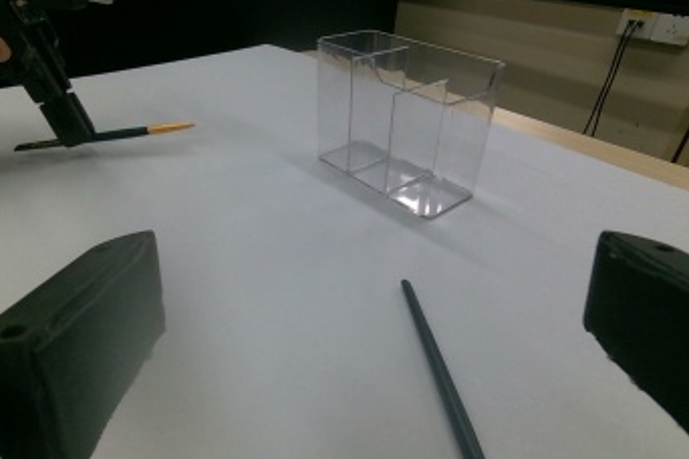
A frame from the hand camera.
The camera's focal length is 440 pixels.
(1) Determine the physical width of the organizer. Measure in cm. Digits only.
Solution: 13.3
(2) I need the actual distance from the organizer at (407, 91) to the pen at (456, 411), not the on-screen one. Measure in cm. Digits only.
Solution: 18.7
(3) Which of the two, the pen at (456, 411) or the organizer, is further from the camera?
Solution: organizer
